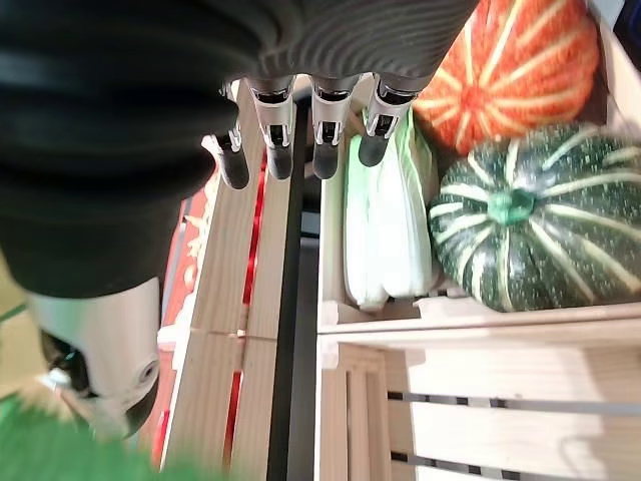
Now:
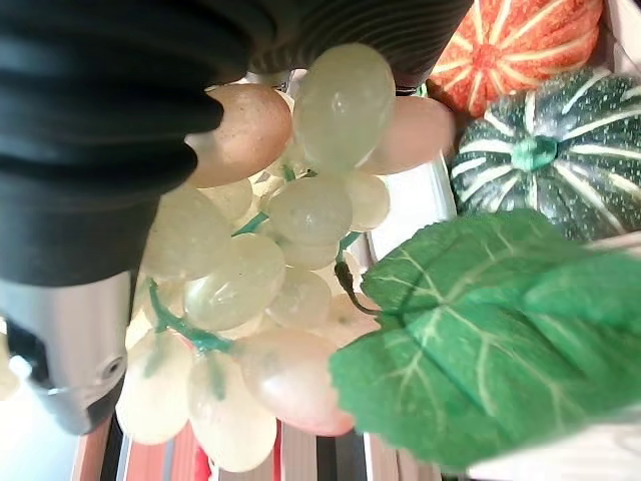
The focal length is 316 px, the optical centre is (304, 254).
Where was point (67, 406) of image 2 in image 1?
on the gripper
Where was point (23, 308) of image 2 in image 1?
moved
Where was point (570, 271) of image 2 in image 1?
out of view
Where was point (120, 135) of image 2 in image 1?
on the gripper
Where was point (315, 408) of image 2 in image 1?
out of view
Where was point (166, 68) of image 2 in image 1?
on the gripper
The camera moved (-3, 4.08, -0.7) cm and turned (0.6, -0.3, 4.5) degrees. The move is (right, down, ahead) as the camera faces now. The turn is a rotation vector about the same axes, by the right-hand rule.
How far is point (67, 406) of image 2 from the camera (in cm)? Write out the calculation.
Match in image 1: it moves with the camera, so can't triangulate
Depth by eye ≈ 7.0 cm
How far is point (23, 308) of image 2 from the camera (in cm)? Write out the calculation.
Match in image 1: it moved, so can't triangulate
Depth by eye ≈ 5.7 cm
